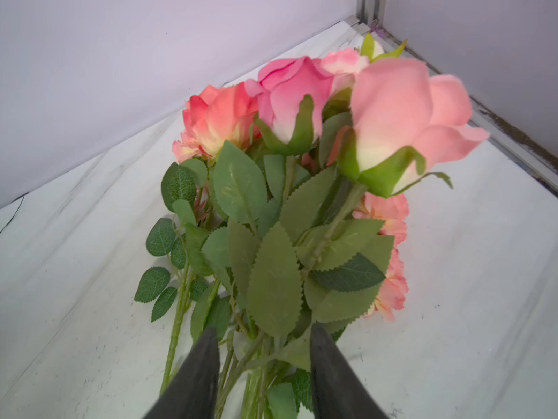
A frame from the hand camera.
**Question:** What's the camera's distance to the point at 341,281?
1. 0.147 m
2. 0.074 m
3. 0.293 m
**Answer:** 1.

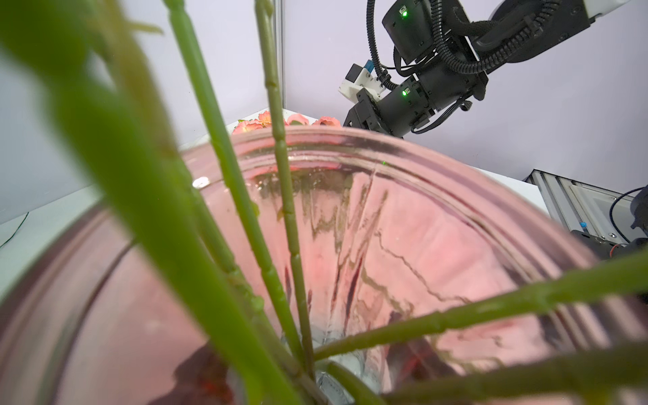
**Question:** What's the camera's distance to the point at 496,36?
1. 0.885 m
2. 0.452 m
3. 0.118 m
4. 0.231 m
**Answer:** 4.

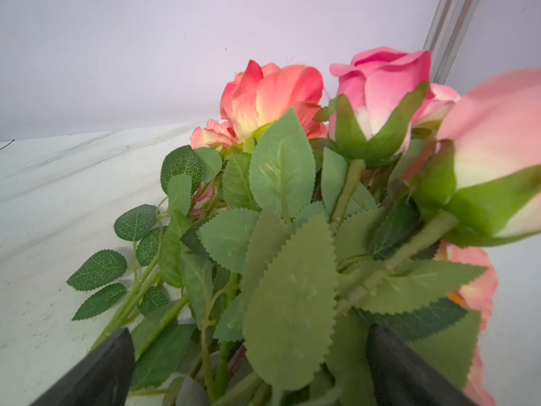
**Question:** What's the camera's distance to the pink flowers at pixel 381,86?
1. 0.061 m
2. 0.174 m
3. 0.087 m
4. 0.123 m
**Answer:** 4.

